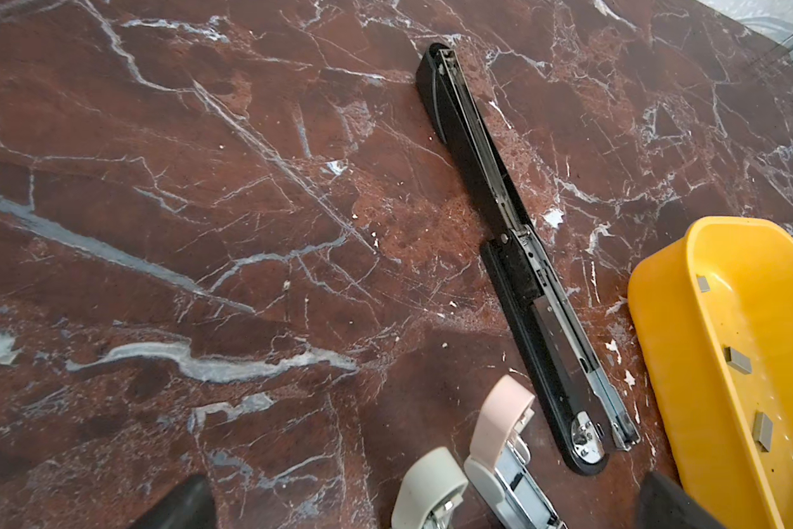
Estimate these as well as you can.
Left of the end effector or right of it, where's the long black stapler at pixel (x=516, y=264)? right
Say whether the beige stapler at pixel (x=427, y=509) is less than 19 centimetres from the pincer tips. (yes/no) Yes.
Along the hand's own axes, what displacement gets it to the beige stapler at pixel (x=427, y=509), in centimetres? 0.2 to the right, 6.3 down, 4.1 forward
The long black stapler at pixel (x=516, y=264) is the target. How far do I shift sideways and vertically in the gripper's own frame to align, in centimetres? 6.2 to the right, 4.2 down
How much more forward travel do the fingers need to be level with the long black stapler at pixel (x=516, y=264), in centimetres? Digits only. 18.2
